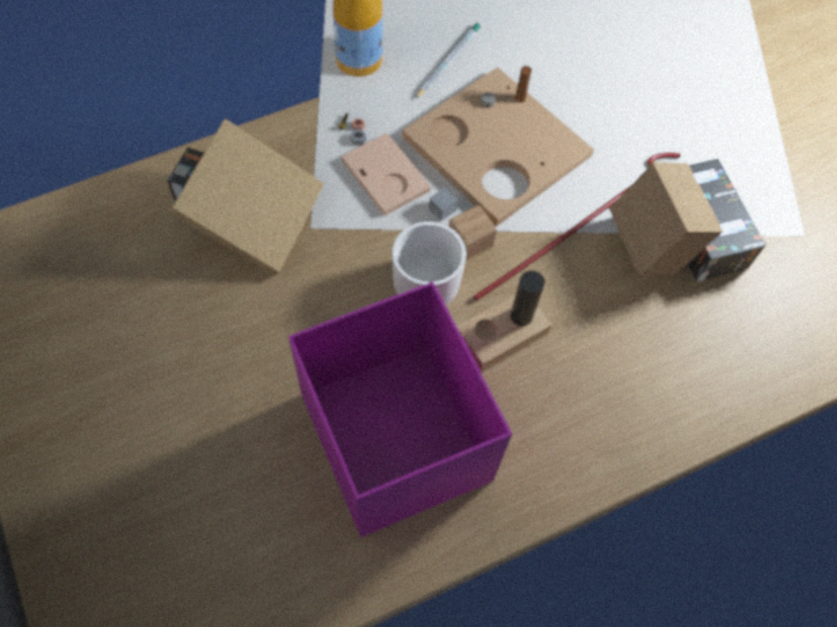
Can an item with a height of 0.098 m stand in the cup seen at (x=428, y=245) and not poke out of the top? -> No.
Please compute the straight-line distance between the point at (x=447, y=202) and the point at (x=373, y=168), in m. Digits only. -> 0.095
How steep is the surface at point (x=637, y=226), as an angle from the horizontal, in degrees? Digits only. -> 68
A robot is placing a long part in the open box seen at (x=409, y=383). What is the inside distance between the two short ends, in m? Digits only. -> 0.144
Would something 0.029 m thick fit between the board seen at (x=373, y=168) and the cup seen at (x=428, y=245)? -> Yes.
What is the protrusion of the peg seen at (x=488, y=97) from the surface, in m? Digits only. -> 0.009
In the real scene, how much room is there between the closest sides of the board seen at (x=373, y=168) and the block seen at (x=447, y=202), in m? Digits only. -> 0.016
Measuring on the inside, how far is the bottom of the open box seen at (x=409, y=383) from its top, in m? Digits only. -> 0.127
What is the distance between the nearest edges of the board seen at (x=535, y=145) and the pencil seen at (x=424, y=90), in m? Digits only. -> 0.030
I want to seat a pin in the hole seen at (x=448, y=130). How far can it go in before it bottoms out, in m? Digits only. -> 0.007
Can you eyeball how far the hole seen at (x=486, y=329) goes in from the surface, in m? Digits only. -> 0.010
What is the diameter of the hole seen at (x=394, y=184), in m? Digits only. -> 0.030
